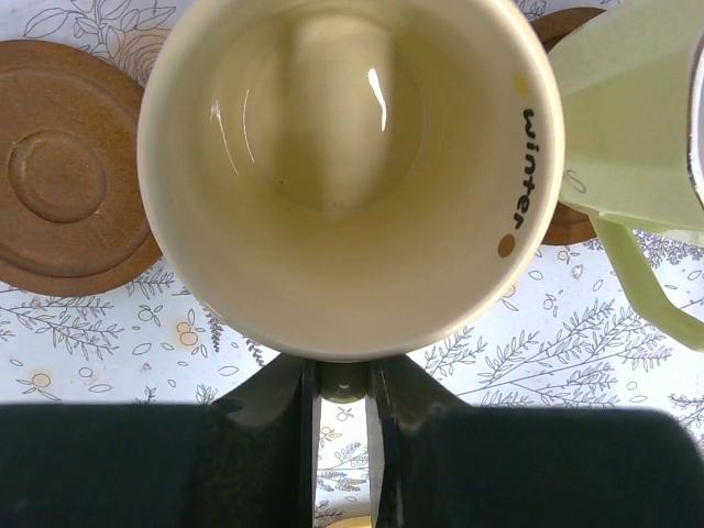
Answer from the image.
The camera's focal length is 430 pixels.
Operator: Next: depth of the cream cup at <352, 165> minus depth of point <229, 322>. Use cm. Number only.
Robot: 4.7
Operator: Depth comparison between point <320, 145> and the empty dark coaster at <66, 182>: which is farther?
Robot: empty dark coaster at <66, 182>
Operator: How far does point <436, 274> lie from the point of view of this shot? Use cm. Number only.
Robot: 10.0
Operator: Which is closer to where the photo was taken from, point <21, 163> or point <172, 393>?
Robot: point <21, 163>
Operator: From the camera, how far is point <256, 95>? Use cm. Number only.
Robot: 12.2
